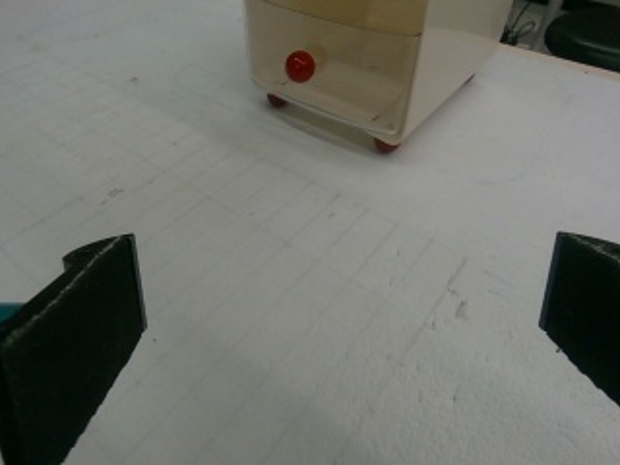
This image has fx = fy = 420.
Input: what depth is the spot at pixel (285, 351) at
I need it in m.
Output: 0.175 metres from the camera.
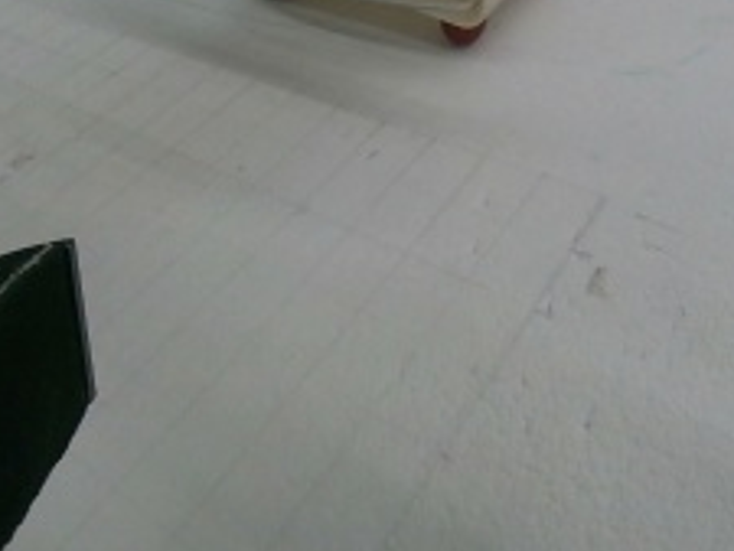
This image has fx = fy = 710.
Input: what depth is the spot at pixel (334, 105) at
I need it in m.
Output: 0.251 metres from the camera.
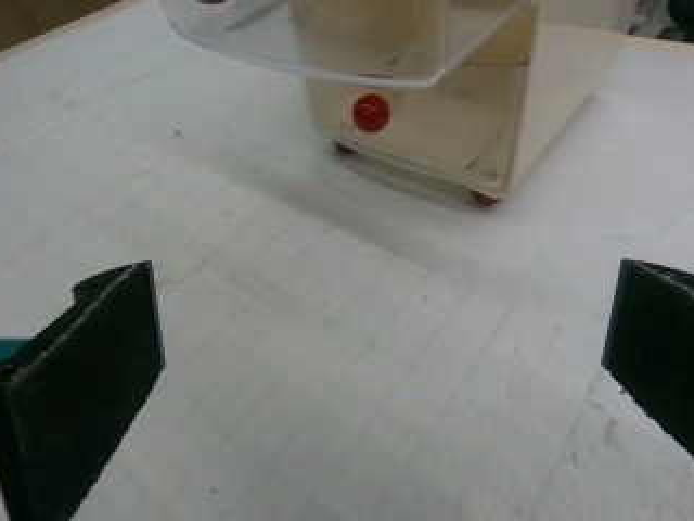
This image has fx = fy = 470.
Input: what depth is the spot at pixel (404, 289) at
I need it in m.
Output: 0.212 metres from the camera.
